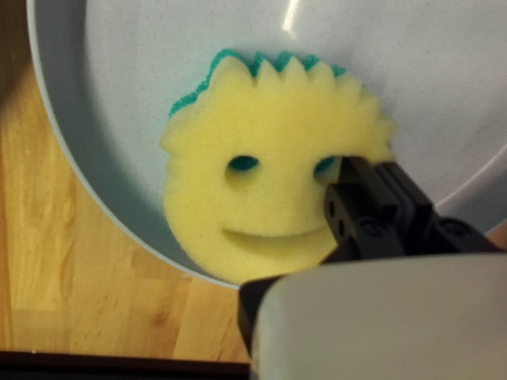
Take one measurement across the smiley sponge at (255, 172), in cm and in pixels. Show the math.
Physical size ≈ 9.4 cm
Edges: (197, 263), (326, 64)
Size in the image = √((326 − 197)² + (263 − 64)²) = 237 px
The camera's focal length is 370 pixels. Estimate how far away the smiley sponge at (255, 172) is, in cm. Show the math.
Depth = focal length × physical size ÷ size in the image = 370 × 9.4 ÷ 237 = 14.7 cm
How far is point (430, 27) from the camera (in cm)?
16.3
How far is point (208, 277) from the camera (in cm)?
19.5
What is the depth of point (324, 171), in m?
0.16
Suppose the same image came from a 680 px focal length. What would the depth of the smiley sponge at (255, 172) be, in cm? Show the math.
Depth = focal length × physical size ÷ size in the image = 680 × 9.4 ÷ 237 = 27.0 cm
